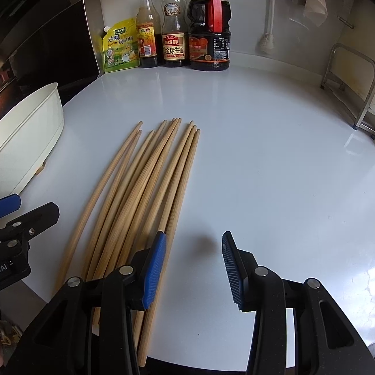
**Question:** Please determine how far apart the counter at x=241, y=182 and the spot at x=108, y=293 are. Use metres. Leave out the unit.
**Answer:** 0.141

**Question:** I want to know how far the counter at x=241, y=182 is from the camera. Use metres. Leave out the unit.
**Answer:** 0.162

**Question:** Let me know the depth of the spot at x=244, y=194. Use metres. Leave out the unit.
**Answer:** 0.155

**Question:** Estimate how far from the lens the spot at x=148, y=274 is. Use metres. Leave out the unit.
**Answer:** 0.076

